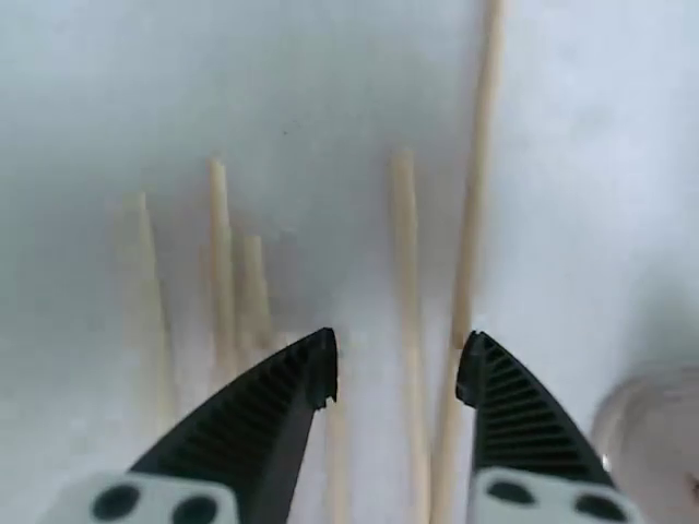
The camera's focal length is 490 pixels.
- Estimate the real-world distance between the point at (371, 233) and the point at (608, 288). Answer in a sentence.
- It's about 8.0 cm.
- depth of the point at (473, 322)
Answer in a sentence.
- That's 15.3 cm.
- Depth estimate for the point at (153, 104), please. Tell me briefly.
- Looks like 12.9 cm.
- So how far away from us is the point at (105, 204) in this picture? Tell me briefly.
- 13.1 cm.
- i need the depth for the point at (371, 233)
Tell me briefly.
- Depth: 14.5 cm.
